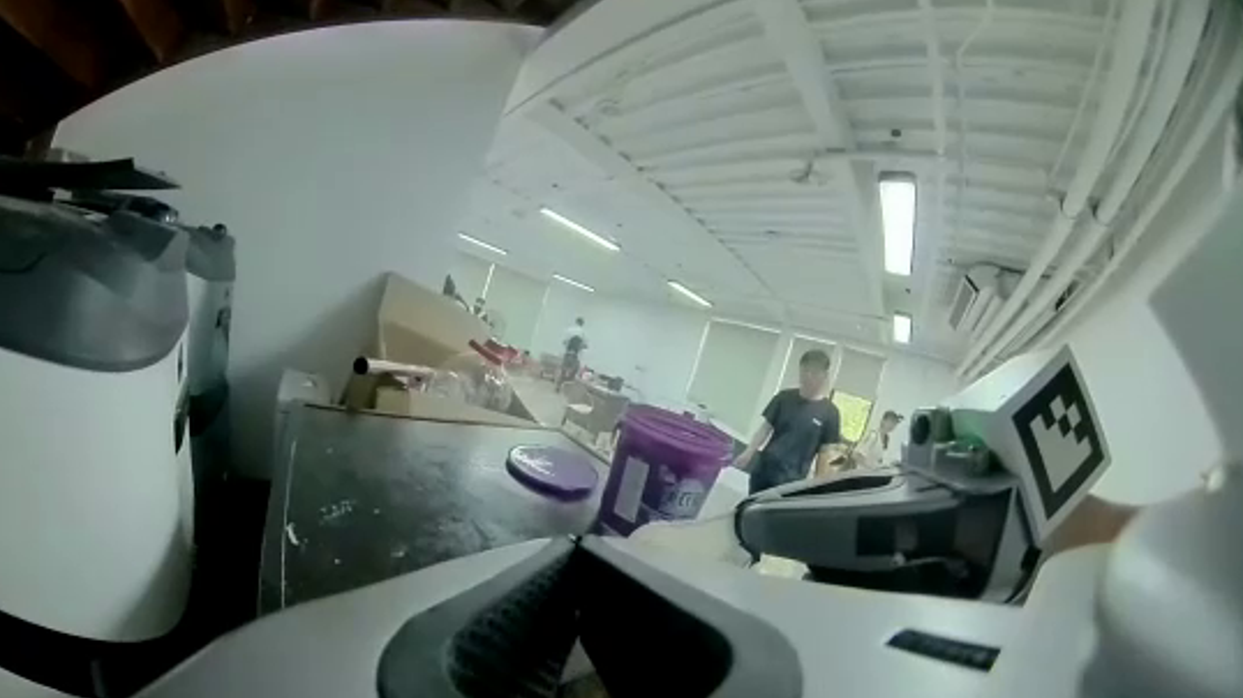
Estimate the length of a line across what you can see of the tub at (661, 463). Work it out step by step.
True size ≈ 13.4 cm
Edges: (612, 464), (710, 489)
Size in the image = √((710 - 612)² + (489 - 464)²) = 101 px
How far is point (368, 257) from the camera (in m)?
1.281
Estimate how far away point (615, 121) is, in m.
2.167
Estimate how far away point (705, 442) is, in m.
0.415
